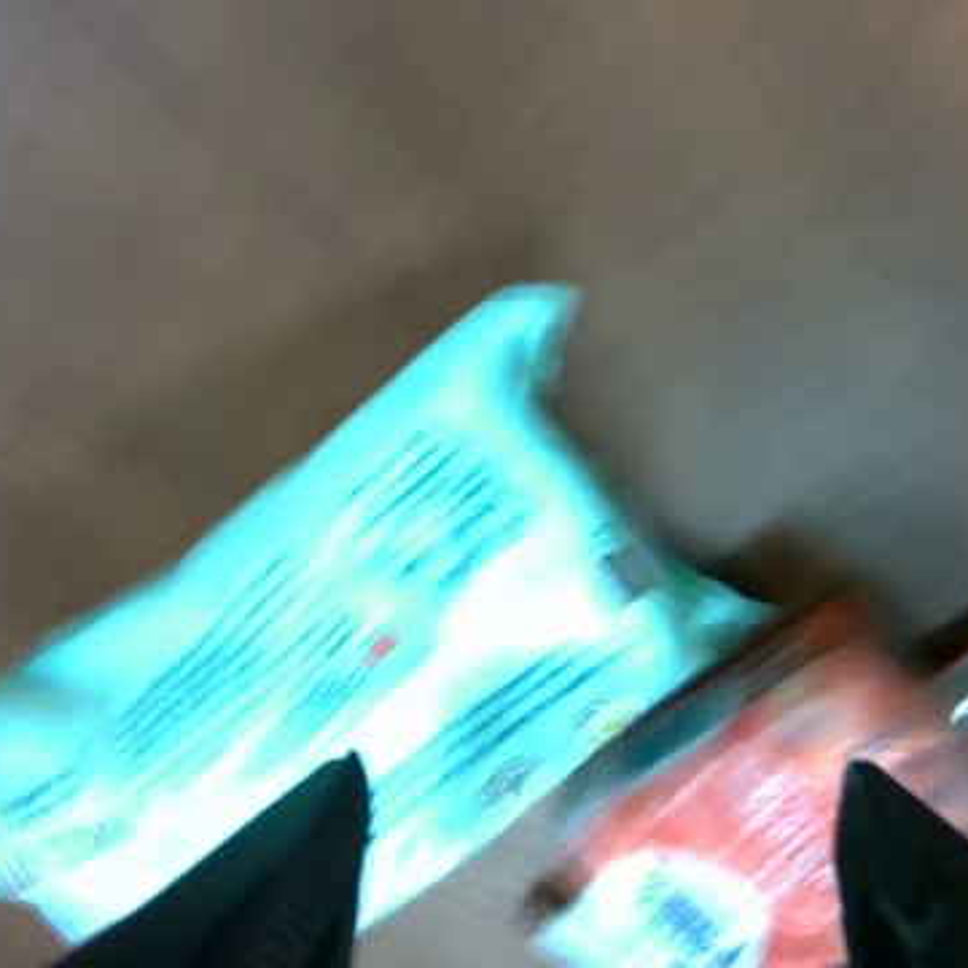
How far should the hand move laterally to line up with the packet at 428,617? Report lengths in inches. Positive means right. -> -1.2
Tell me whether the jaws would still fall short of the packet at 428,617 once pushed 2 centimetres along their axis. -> Yes.
